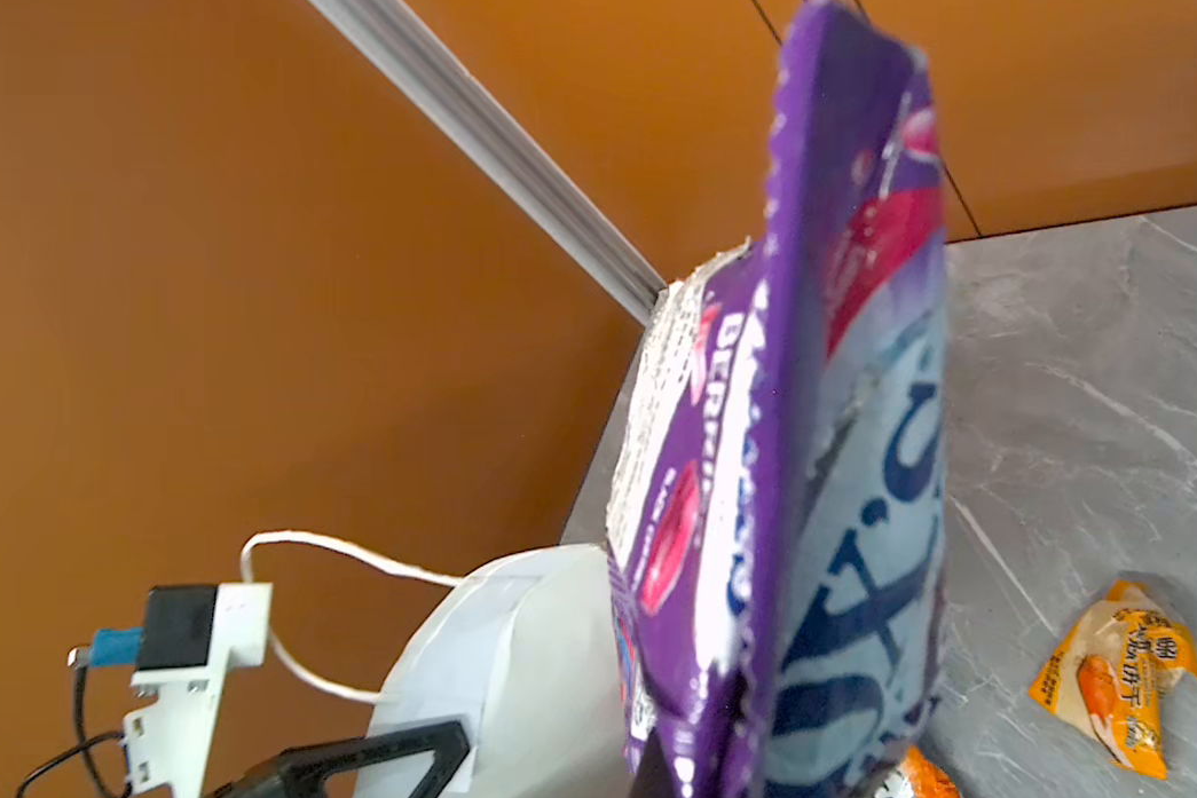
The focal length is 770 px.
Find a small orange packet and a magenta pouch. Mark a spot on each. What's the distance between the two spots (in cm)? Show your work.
Small orange packet: at (1125, 645), depth ≈ 41.8 cm
Magenta pouch: at (781, 464), depth ≈ 7.1 cm
Gap across the image ≈ 27.2 cm
Depth gap = 41.8 - 7.1 = 34.7 cm
Distance = √(gap across the image² + depth gap²) = √(27.2² + 34.7²) = 44.1 cm
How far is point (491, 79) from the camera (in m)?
0.773
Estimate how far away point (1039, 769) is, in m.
0.437
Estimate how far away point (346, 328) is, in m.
0.701
